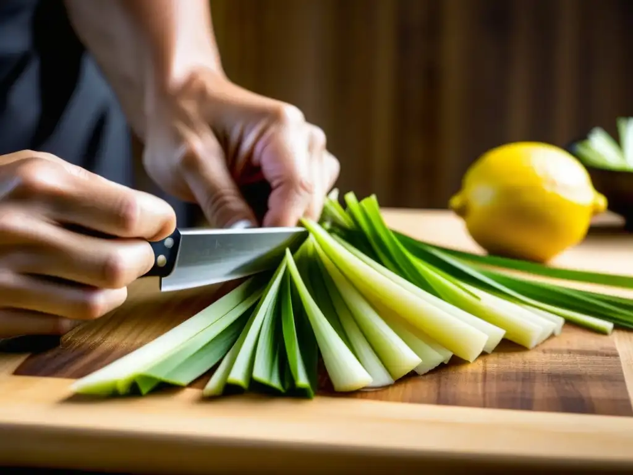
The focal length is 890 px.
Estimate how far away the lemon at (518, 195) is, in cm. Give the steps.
Edge pixels: (484, 153), (576, 245)
Actual span ≈ 7.9 cm
Span in pixels = √((576 - 484)² + (245 - 153)²) = 130 px
Distance from the camera = focal length · actual span / span in pixels = 890 · 7.9 / 130 = 54.1 cm
